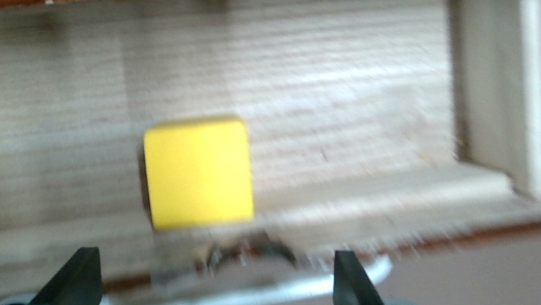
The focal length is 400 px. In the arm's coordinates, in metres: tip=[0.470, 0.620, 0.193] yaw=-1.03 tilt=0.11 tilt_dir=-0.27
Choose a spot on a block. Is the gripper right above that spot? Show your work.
Block: pixel (198, 172)
Going straight down, the gripper lands at: (219, 233)
Gap right in the image ≈ -0.009 m
Gap up in the image ≈ 0.031 m
Image right, in the arm's axes = (cos(yaw), sin(yaw)) = (cos(-1.03), sin(-1.03)) = (0.515, -0.857)
Image up, in the arm's axes = (-sin(yaw), cos(yaw)) = (0.857, 0.515)
Move = gap right · image right + gap up · image up = -0.009 · (0.515, -0.857) + 0.031 · (0.857, 0.515) = (0.022, 0.024) m
New position = tip + move = (0.470, 0.620) + (0.022, 0.024) = (0.492, 0.644) m
Length of the move = √(0.022² + 0.024²) = 0.033 m
Lined up (within 0.02 m)? 0.033 ≥ 0.02, so no
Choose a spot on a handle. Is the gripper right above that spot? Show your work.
Handle: pixel (255, 299)
Going straight down, the gripper lands at: (219, 233)
Gap right in the image ≈ 0.019 m
Gap up in the image ≈ -0.044 m
Image right, in the arm's axes = (cos(yaw), sin(yaw)) = (cos(-1.03), sin(-1.03)) = (0.515, -0.857)
Image up, in the arm's axes = (-sin(yaw), cos(yaw)) = (0.857, 0.515)
Move = gap right · image right + gap up · image up = 0.019 · (0.515, -0.857) + (-0.044) · (0.857, 0.515) = (-0.028, -0.039) m
New position = tip + move = (0.470, 0.620) + (-0.028, -0.039) = (0.442, 0.581) m
Length of the move = √((-0.028)² + (-0.039)²) = 0.048 m
Lined up (within 0.02 m)? 0.048 ≥ 0.02, so no
